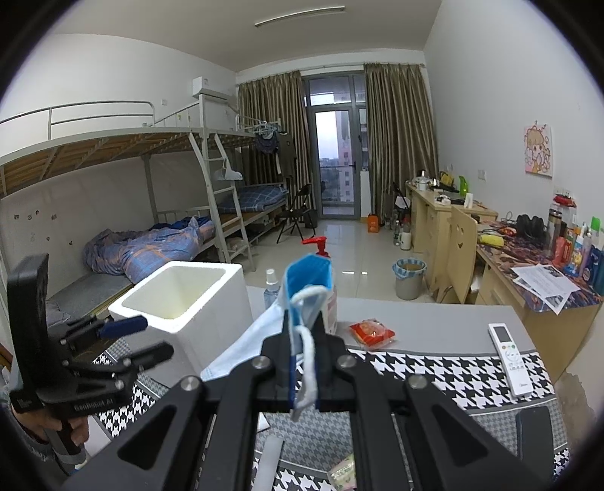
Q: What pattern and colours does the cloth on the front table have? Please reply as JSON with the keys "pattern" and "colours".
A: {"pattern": "houndstooth", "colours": ["black", "white"]}
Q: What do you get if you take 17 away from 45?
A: 28
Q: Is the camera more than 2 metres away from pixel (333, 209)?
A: Yes
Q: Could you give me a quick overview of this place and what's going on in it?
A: This looks like a dorm-style room with metal bunk beds along the left wall, desks along the right, and a glass door between long curtains at the back. In the foreground, a black gripper holds something light blue and white above a table with a white box, a red packet and a remote control on it. Part of a hand is visible at the lower left, holding another black device.
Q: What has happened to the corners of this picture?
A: They're darkened to black.
